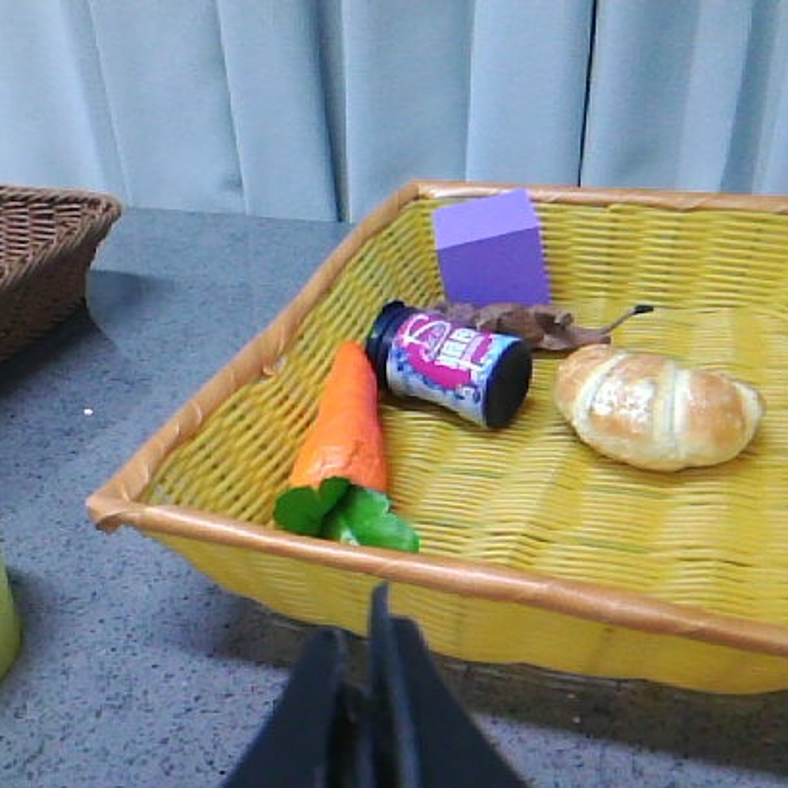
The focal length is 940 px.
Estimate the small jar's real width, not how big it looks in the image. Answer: 4.0 centimetres
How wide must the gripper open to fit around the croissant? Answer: 5.1 centimetres
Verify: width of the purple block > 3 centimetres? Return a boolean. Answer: True
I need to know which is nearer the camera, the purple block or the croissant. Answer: The croissant
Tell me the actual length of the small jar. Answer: 8.8 centimetres
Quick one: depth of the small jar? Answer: 47.2 centimetres
